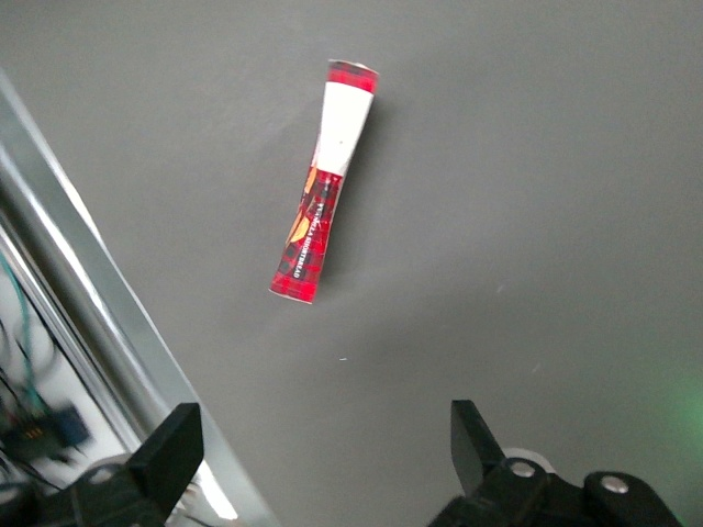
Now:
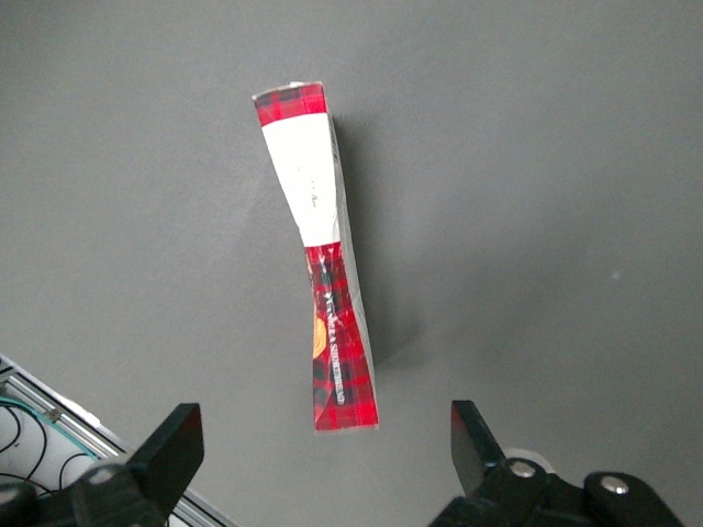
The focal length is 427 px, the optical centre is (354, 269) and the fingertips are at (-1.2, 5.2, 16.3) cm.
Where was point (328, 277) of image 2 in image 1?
[326, 194]
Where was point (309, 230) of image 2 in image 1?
[326, 160]
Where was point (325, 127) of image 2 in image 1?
[367, 102]
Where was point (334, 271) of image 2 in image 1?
[331, 193]
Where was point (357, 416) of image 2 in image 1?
[300, 291]
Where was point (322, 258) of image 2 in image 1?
[328, 181]
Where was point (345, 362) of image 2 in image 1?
[310, 252]
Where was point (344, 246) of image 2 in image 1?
[342, 181]
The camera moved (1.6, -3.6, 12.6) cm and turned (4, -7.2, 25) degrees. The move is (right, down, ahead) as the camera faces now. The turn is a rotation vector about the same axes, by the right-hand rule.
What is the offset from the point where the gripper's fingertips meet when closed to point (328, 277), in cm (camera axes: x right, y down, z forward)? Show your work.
Match in image 1: (326, 194)
Lens distortion: small
With the camera's turn undone = (326, 194) rotated by (-4, 7.2, -25) degrees = (356, 231)
Shift in y = 231 - 277 = -46 px
Pixels from centre = 231 - 269 = -38 px
Depth = (focal length · move down - pixels from centre · move ahead) / shift = (427 · (-3.6) - (-38) · 12.6) / (-46) = (-1537.2 - (-478.8)) / (-46) = -1058.4 / (-46) = 23.0 cm
Right of the camera = (x - centre x) · depth / focal length = (328 - 354) · 23.0 / 427 = -1.4 cm
Down from the camera = (y - centre y) · depth / focal length = (277 - 269) · 23.0 / 427 = 0.4 cm
Offset = (right, down, depth) - fingertips = (-1.4, 0.4, 23.0) - (-1.2, 5.2, 16.3) = (-0.2, -4.8, 6.7) cm
Would closing now pinch that exact spot? no
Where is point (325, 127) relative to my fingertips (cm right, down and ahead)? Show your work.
Match in image 1: (367, 102)
Lens distortion: small
With the camera's turn undone = (367, 102) rotated by (-4, 7.2, -25) degrees = (354, 133)
Shift in x = 354 - 325 = 29 px
Pixels from centre = 354 - 354 = 0 px
Depth = (focal length · move right - pixels from centre · move ahead) / shift = (427 · 1.6 - 0 · 12.6) / 29 = (683.2 - 0) / 29 = 683.2 / 29 = 23.6 cm
Right of the camera = (x - centre x) · depth / focal length = (325 - 354) · 23.6 / 427 = -1.6 cm
Down from the camera = (y - centre y) · depth / focal length = (127 - 269) · 23.6 / 427 = -7.8 cm
Offset = (right, down, depth) - fingertips = (-1.6, -7.8, 23.6) - (-1.2, 5.2, 16.3) = (-0.4, -13.0, 7.3) cm
Would closing now pinch that exact spot? no
